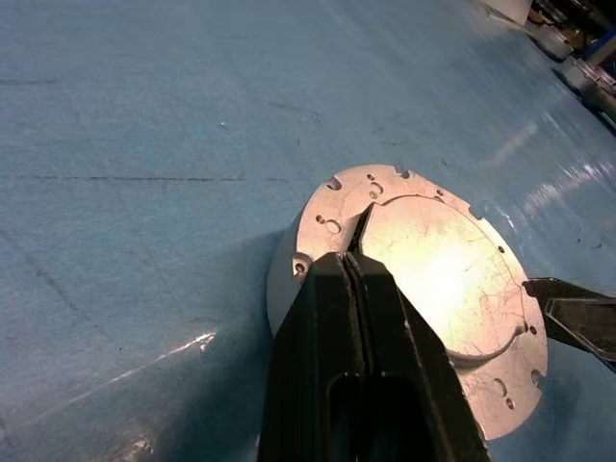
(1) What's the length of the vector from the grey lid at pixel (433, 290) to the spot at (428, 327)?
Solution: about 4.4 cm
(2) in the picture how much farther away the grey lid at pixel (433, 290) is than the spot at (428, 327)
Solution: about 4.2 cm
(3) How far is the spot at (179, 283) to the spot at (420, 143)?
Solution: about 20.0 cm
